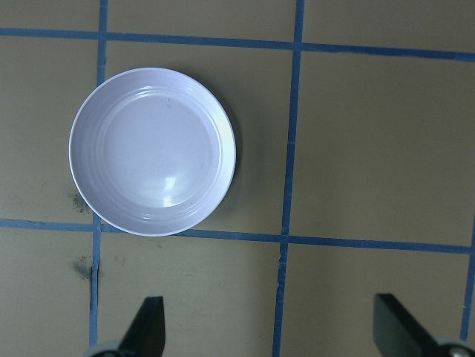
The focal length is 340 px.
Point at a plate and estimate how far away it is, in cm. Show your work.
Location: (152, 145)
Edge pixels: (152, 68), (152, 235)
Size in pixels = 235 - 68 = 167 px
Real size: about 20.0 cm
Distance from the camera = focal length * real size / size in pixels = 340 * 20.0 / 167 = 40.7 cm
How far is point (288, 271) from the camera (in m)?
0.443
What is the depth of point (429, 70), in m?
0.424
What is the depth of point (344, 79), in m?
0.426
